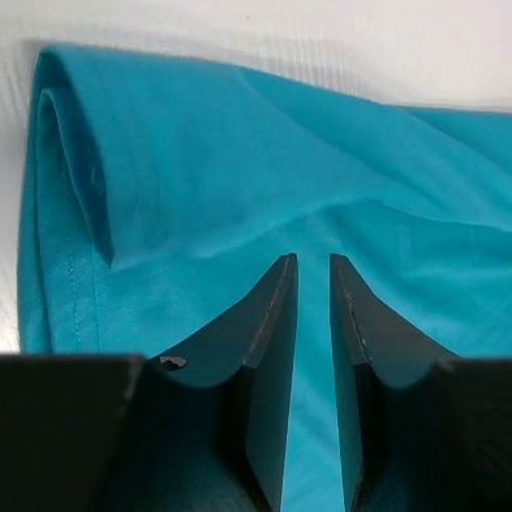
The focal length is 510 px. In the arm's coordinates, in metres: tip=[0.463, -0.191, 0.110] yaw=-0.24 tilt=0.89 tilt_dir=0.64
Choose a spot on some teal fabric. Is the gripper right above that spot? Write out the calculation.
Teal fabric: at (179, 172)
Spot straight below the gripper: (207, 219)
Gap right in the picture ≈ -0.009 m
Gap up in the picture ≈ 0.019 m
Picture right, in the arm's axes = (cos(yaw), sin(yaw)) = (cos(-0.24), sin(-0.24)) = (0.971, -0.238)
Picture up, in the arm's axes = (-sin(yaw), cos(yaw)) = (0.238, 0.971)
Move = gap right · picture right + gap up · picture up = -0.009 · (0.971, -0.238) + 0.019 · (0.238, 0.971) = (-0.004, 0.021) m
Target = tip + move = (0.463, -0.191) + (-0.004, 0.021) = (0.459, -0.170) m
Distance to move = √((-0.004)² + 0.021²) = 0.021 m
Lined up (within 0.02 m)? 0.021 ≥ 0.02, so no
